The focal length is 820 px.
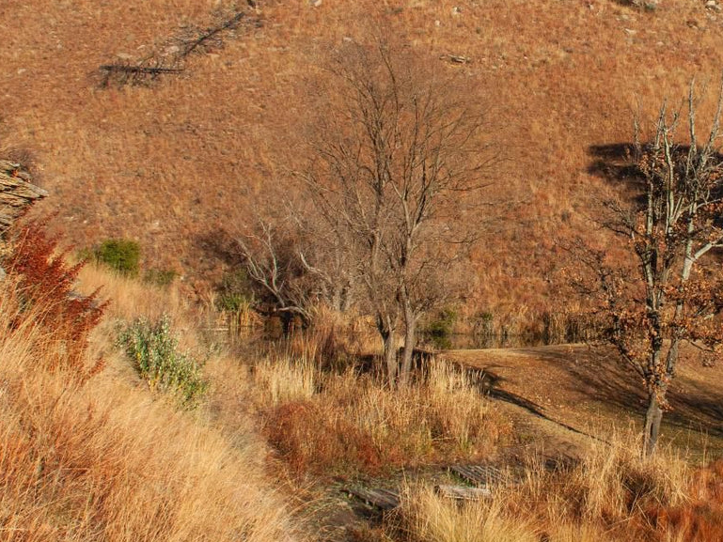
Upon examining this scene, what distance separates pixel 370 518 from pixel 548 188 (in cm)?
2311

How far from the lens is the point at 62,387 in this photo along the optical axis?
18.4 ft

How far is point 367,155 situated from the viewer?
20265 mm

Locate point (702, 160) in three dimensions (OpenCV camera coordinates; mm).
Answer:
(4567, -1469, 10408)

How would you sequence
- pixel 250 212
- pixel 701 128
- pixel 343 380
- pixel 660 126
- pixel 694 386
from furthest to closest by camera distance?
pixel 701 128 → pixel 250 212 → pixel 694 386 → pixel 343 380 → pixel 660 126

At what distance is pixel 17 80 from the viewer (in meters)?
37.7

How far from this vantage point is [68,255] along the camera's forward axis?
2401cm

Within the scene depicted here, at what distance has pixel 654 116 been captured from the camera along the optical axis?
32606 mm

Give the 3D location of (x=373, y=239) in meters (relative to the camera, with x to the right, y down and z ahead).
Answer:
(0.23, -0.56, 13.95)

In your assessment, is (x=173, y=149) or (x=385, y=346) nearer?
(x=385, y=346)

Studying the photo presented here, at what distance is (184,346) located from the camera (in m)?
12.0

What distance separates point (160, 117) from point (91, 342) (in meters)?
27.0

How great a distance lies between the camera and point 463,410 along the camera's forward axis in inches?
466

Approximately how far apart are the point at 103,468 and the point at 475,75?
32.8m

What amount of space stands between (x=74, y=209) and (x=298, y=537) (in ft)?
80.8

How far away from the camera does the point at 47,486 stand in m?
4.41

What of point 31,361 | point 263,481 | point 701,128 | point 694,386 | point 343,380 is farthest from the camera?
point 701,128

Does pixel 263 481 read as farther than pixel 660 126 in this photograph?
No

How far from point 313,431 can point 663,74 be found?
31.5 metres

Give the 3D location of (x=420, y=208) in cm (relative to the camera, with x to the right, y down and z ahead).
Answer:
(99, -105, 1356)

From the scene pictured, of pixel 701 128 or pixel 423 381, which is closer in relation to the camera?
pixel 423 381

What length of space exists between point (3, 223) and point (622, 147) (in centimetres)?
2625

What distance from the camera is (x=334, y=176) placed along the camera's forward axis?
19.0 meters
